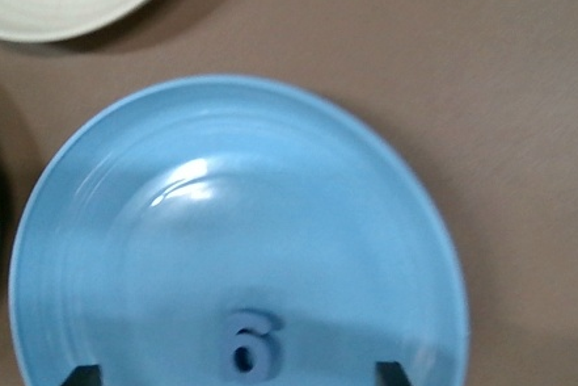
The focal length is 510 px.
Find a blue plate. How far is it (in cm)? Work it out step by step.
Pixel: (244, 201)
Opposite edges: (9, 289), (464, 289)
Span in pixels = 464 - 9 = 455 px
Real span ≈ 19.6 cm
Depth = focal length × real span / span in pixels = 510 × 19.6 / 455 = 22.0 cm
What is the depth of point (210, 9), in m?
0.228
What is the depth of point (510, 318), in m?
0.203
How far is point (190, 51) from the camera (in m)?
0.231
